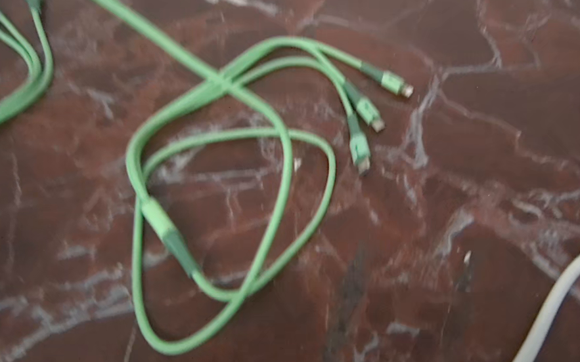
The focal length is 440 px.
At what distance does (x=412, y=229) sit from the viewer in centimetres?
23.0

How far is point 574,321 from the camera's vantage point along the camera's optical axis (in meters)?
0.199

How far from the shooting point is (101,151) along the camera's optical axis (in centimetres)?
26.4

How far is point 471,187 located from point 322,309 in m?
0.105

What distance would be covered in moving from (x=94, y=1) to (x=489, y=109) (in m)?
0.287

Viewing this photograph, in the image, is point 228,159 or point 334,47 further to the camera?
point 334,47

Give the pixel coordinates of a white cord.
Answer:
[529, 354]

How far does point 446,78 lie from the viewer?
0.287 m

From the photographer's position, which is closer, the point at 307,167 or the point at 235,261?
the point at 235,261

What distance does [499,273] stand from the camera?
214 millimetres

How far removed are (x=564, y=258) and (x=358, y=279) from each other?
108 millimetres

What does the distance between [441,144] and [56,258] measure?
0.205 meters

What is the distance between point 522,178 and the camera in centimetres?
24.2

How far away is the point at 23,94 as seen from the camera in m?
0.284

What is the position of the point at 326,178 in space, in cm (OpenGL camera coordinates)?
(2.2, 0.2, -24.8)

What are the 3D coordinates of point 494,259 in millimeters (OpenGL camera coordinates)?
(105, -37, -218)

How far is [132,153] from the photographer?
25.0cm

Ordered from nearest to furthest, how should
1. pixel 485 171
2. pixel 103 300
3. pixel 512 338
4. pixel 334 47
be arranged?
pixel 512 338, pixel 103 300, pixel 485 171, pixel 334 47
